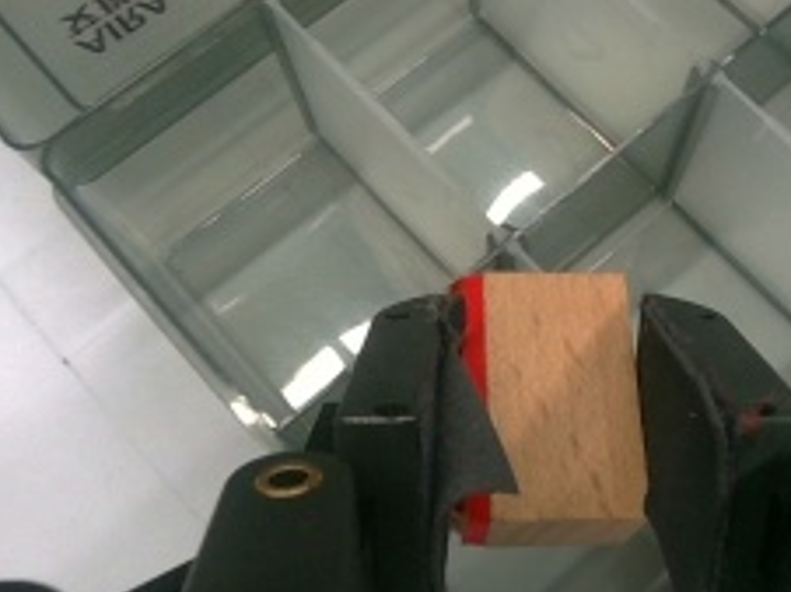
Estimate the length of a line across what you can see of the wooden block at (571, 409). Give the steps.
True span ≈ 1.9 cm
Opposite edges: (488, 409), (638, 409)
Span in the image = 638 - 488 = 150 px
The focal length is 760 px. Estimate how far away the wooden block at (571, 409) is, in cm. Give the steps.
Distance from the camera = focal length × true span / span in the image = 760 × 1.9 / 150 = 9.6 cm
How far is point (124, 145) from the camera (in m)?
0.138
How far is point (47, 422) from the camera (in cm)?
15.9
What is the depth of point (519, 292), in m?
0.098
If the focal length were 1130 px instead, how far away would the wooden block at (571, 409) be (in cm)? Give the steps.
Distance from the camera = focal length × true span / span in the image = 1130 × 1.9 / 150 = 14.3 cm
